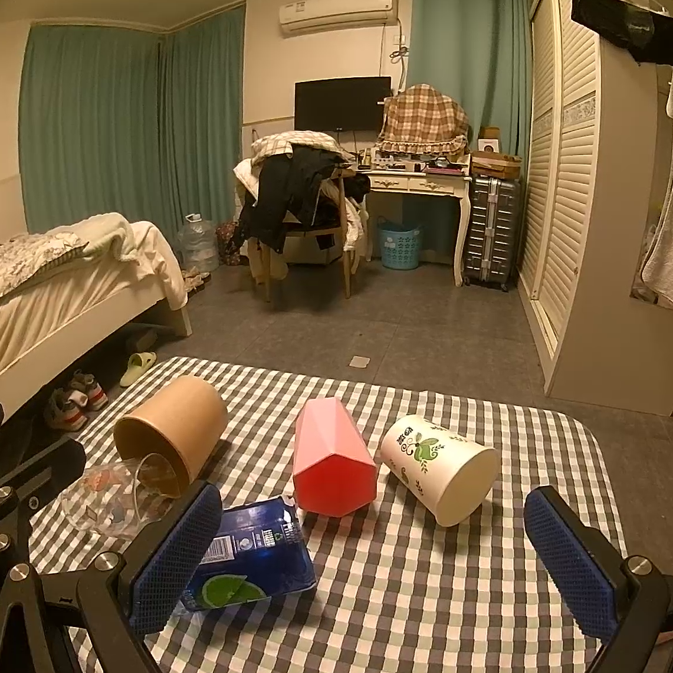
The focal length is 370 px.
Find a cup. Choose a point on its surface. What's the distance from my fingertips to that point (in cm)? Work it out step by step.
Where the fingertips would meet: pixel (375, 479), depth ≈ 12.9 cm
Cup: pixel (451, 472), depth ≈ 24.5 cm
Ahead = object depth − fingertip depth = 24.5 − 12.9 = 11.6 cm
Right of the fingertips ≈ 5.4 cm
Down from the fingertips ≈ 2.9 cm
Straight-line distance = √(ahead² + right² + down²) = √(11.6² + 5.4² + 2.9²) = 13.1 cm
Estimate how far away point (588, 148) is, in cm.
99.7
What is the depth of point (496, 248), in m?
2.083
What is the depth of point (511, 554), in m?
0.250
